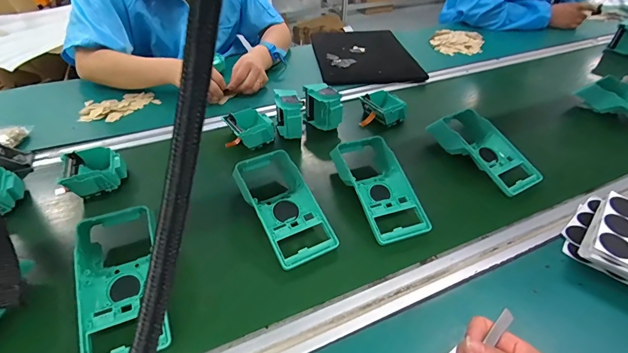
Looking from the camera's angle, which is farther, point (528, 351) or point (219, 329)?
point (219, 329)

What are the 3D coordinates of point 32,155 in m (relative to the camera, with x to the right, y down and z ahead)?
(-0.472, -0.036, 0.573)

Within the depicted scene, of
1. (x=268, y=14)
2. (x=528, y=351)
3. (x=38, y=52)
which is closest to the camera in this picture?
(x=528, y=351)

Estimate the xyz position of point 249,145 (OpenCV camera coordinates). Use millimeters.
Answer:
(-113, -55, 596)

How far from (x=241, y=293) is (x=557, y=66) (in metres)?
1.109

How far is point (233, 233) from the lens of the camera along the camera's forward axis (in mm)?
450

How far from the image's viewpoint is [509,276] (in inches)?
16.18

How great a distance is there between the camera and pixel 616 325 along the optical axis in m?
0.375

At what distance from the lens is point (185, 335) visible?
363 mm

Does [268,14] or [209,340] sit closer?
[209,340]

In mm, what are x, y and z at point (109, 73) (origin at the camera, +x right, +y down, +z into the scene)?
(-429, -216, 717)

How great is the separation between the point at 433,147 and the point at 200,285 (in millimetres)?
451

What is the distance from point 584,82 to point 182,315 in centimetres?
115.3

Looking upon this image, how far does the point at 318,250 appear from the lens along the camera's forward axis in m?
0.436

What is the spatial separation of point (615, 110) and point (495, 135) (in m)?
0.357

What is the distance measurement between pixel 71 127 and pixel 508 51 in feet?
4.441

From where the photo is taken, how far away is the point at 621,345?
36.0cm

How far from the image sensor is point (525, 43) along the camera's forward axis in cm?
122.7

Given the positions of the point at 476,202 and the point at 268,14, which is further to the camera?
the point at 268,14

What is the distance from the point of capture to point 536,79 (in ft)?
3.152

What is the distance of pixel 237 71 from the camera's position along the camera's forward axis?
0.738 meters

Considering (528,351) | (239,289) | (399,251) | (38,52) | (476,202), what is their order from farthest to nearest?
(38,52) → (476,202) → (399,251) → (239,289) → (528,351)

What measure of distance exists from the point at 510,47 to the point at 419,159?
90.9 cm
